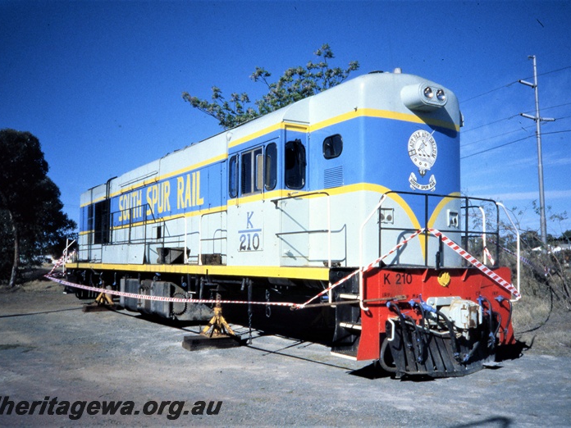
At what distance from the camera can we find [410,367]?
6.16m

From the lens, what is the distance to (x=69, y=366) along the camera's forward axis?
7.65m

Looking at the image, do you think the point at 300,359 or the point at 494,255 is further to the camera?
the point at 494,255

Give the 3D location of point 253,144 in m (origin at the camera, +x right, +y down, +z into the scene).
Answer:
(-0.53, -1.13, 8.34)

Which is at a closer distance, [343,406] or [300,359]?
[343,406]

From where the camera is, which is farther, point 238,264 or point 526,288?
point 526,288

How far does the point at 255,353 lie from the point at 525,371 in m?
4.13

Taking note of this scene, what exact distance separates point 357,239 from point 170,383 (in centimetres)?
312

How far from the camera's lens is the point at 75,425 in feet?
16.2

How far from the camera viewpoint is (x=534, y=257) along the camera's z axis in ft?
43.9

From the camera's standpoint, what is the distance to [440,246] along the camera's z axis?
23.0 feet

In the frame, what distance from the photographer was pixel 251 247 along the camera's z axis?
8166mm

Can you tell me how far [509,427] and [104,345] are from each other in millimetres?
7187

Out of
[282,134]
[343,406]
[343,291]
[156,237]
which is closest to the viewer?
[343,406]

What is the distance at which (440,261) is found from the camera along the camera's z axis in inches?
280

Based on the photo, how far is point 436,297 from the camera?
21.7 feet

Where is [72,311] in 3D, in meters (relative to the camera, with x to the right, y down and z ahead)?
(-6.54, 3.01, 15.64)

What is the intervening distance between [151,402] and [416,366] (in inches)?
123

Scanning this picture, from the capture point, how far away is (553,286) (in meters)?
12.9

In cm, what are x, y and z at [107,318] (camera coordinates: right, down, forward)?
(-477, 281, 1369)

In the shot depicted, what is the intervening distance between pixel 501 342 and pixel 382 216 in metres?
2.48

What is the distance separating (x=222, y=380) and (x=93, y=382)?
1674 mm

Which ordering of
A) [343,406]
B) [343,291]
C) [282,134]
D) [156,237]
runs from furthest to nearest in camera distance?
[156,237] → [282,134] → [343,291] → [343,406]
